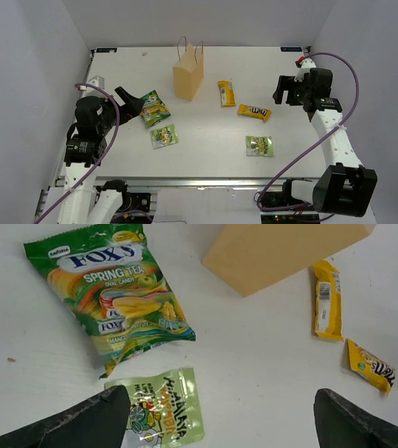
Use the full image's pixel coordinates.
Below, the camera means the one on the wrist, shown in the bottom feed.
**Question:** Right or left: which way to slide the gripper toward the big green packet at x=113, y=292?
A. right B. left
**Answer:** B

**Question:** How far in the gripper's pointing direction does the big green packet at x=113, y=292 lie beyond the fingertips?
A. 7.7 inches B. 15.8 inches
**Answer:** A

